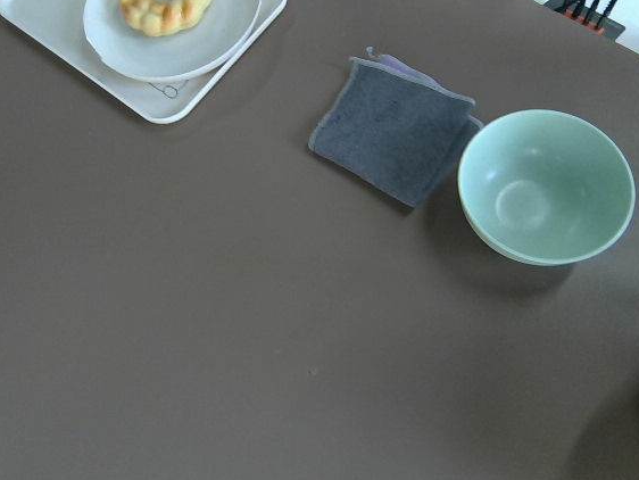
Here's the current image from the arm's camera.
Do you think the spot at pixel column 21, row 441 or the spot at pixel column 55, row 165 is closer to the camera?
spot at pixel column 21, row 441

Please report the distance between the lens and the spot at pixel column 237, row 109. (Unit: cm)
54.1

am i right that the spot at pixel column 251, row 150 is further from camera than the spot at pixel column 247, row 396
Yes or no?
yes

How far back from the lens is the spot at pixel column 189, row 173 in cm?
52.2

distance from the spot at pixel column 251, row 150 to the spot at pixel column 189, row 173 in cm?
6.6

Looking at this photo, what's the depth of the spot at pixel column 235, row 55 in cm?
55.0

